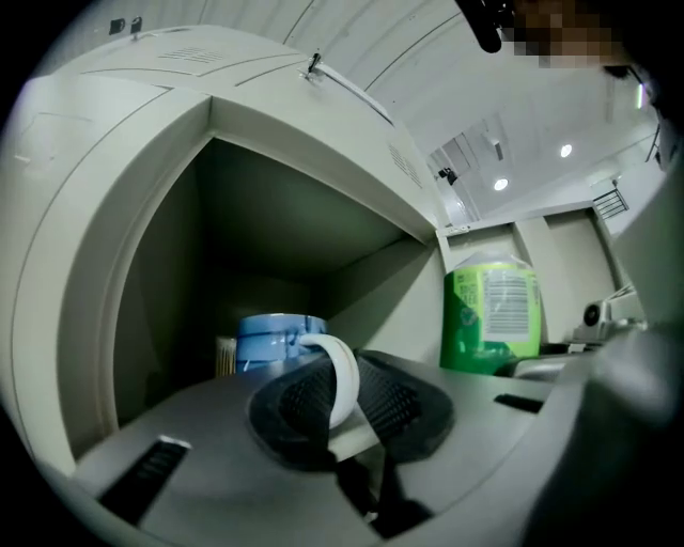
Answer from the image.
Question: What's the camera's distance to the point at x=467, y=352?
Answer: 0.065 m

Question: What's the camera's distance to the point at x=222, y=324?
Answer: 0.324 m

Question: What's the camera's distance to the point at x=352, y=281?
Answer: 0.331 m

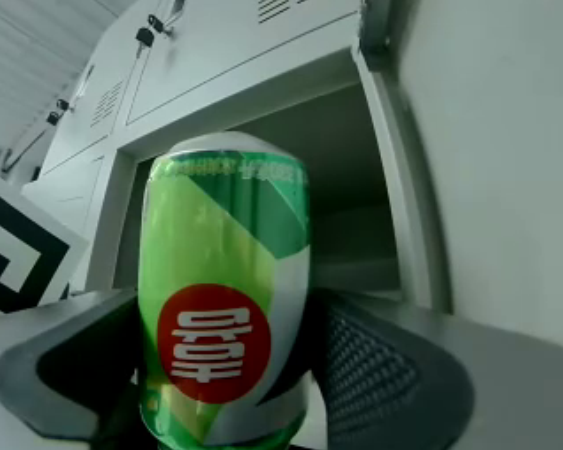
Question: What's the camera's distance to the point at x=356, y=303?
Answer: 0.082 m

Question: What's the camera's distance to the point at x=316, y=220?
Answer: 0.540 m

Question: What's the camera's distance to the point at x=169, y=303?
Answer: 0.072 m

